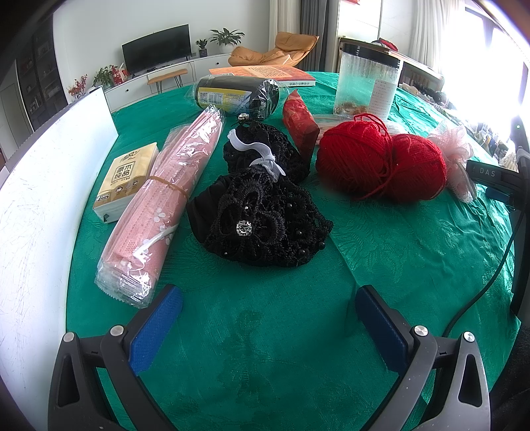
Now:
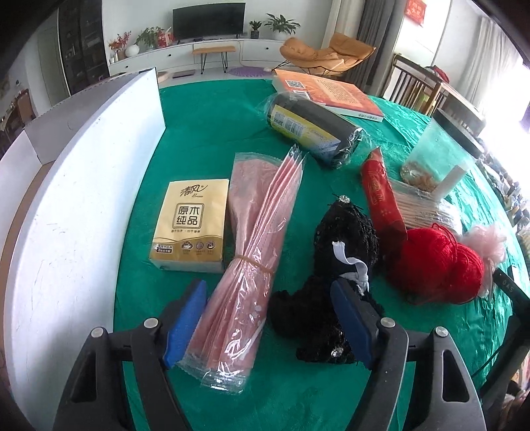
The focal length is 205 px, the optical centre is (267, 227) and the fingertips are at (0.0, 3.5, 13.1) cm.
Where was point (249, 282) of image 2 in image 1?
[154, 193]
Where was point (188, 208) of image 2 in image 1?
[124, 167]
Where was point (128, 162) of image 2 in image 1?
[85, 155]
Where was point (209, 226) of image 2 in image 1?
[136, 171]
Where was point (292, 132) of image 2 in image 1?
[215, 103]
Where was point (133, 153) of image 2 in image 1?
[89, 150]
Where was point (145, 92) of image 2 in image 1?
[95, 106]
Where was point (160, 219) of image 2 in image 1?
[104, 181]
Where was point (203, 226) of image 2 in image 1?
[132, 173]
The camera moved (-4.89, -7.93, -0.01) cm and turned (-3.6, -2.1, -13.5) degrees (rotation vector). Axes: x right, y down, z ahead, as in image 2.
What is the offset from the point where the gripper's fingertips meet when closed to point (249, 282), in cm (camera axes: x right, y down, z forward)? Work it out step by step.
In image 1: (154, 193)
Lens distortion: large, but it has little effect on this depth
With the camera's turn undone = (154, 193) rotated by (3.6, 2.1, 13.5) degrees = (174, 156)
Disparity in y = 156 − 282 = -126 px
Pixels from centre = 156 − 227 = -71 px
Depth = (focal length × move down − pixels from centre × move ahead) ÷ disparity = (205 × (-7.93) − (-71) × (-0.01)) ÷ (-126) = (-1625.65 − 0.71) ÷ (-126) = -1626.36 ÷ (-126) = 12.9 cm
Right of the camera = (x − centre x) × depth ÷ focal length = (249 − 267) × 12.9 ÷ 205 = -1.1 cm
Down from the camera = (y − centre y) × depth ÷ focal length = (282 − 227) × 12.9 ÷ 205 = 3.5 cm
Offset = (right, down, depth) − fingertips = (-1.1, 3.5, 12.9) − (0.0, 3.5, 13.1) = (-1.1, 0.0, -0.2) cm
Between the fingers? yes
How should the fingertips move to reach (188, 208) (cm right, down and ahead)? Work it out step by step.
In image 1: (124, 167)
Lens distortion: too large to triangulate
Depth by eye ≈ 15.0 cm
Right of the camera ≈ -6.1 cm
Down from the camera ≈ -1.5 cm
Offset = (right, down, depth) − fingertips = (-6.1, -1.5, 15.0) − (0.0, 3.5, 13.1) = (-6.1, -5.0, 1.9) cm
Between the fingers? no
